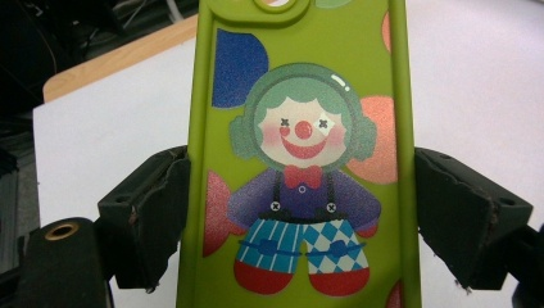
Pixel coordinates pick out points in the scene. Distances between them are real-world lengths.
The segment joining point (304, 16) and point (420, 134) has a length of 20 centimetres.
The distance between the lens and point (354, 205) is 8 centimetres.
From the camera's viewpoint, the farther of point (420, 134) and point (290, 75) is point (420, 134).
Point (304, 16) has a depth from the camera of 9 centimetres.
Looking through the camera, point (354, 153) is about 8 centimetres away.
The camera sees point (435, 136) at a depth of 24 centimetres.
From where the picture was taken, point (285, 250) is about 8 centimetres away.
